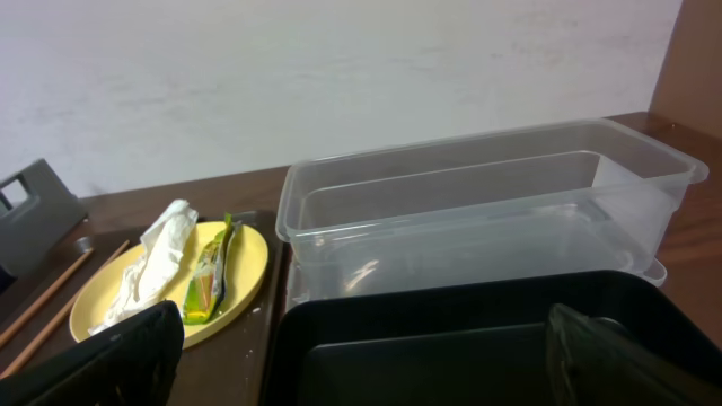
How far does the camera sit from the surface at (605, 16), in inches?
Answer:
21.4 in.
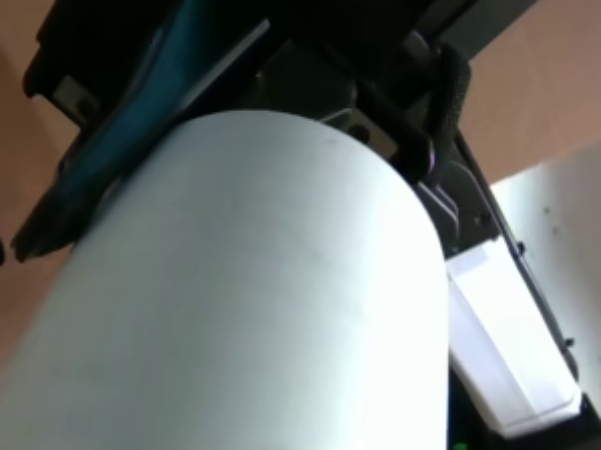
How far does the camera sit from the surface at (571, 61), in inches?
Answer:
33.4 in.
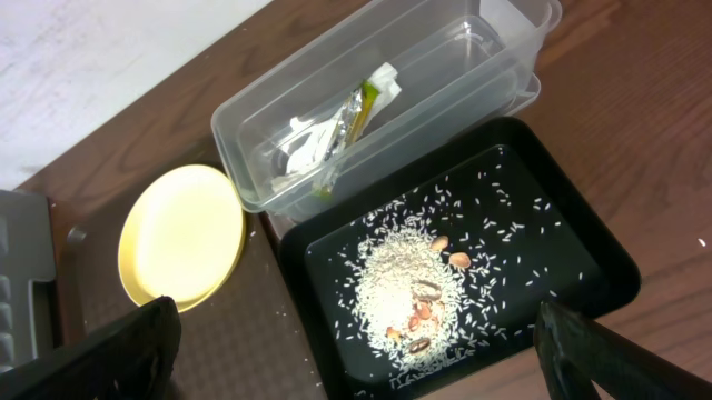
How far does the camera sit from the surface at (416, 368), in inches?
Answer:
12.9 in.
